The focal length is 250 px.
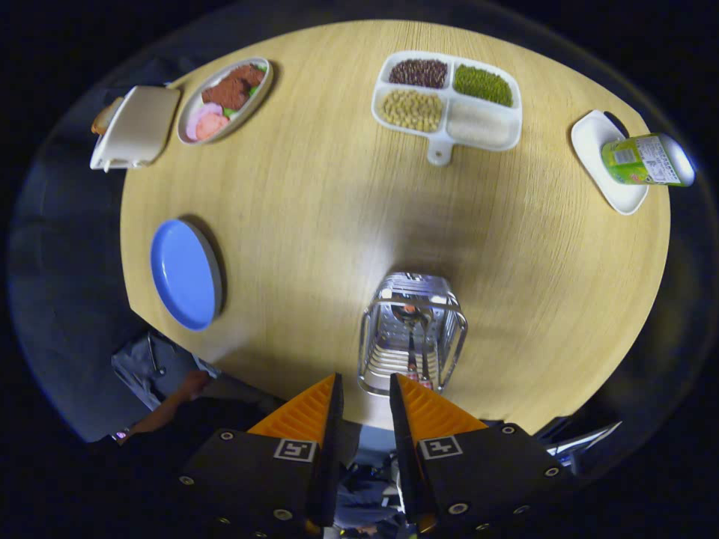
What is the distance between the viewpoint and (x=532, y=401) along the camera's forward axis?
0.24 metres

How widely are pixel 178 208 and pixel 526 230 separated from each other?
0.51m

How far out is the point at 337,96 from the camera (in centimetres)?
22.2

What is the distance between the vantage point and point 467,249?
22.9 centimetres

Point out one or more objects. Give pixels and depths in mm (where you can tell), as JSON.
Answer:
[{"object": "white divided tray", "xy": [446, 102], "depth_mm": 185}, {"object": "green can", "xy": [641, 159]}, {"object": "white lidded box", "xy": [136, 125]}, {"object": "white dish", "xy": [595, 164]}, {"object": "blue plate", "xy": [184, 272], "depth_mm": 356}, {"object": "wire cutlery holder", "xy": [413, 333]}]

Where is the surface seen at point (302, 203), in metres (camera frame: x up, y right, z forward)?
(0.086, -0.066, 0.268)

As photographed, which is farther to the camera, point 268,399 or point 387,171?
point 268,399

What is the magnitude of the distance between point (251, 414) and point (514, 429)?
40.2 centimetres

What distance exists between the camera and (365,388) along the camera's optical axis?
18.6 centimetres

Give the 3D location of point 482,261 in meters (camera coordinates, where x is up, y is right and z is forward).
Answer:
(0.010, 0.125, 0.227)

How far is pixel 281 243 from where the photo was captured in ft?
0.94

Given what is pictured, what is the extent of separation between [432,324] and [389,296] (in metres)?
0.08

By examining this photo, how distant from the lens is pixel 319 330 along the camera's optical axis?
0.998 ft

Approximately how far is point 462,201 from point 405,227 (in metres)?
0.07

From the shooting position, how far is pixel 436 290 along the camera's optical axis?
0.20 metres

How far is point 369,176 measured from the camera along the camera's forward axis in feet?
0.78

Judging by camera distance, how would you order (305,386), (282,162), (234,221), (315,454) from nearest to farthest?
1. (315,454)
2. (282,162)
3. (234,221)
4. (305,386)

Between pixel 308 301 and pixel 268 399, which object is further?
pixel 268 399
